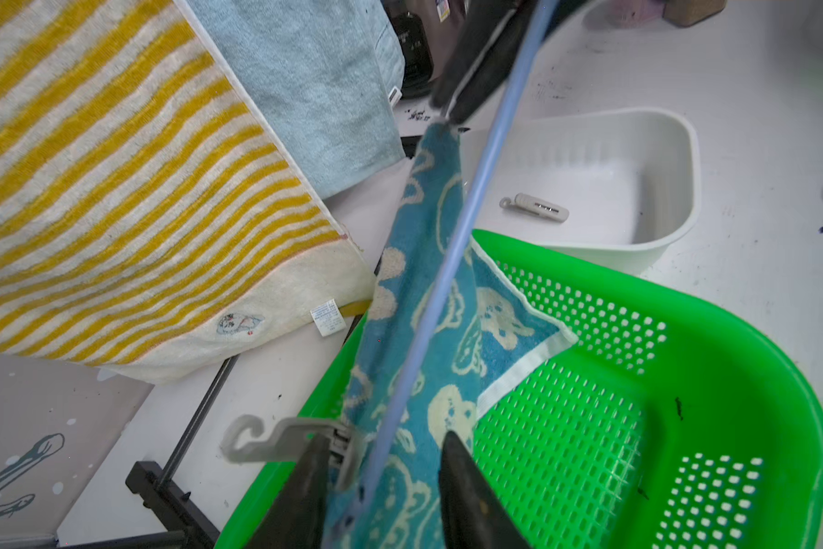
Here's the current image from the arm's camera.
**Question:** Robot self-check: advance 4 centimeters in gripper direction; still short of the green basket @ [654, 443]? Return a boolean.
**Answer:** True

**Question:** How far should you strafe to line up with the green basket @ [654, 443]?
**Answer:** 0.208 meters to the right.

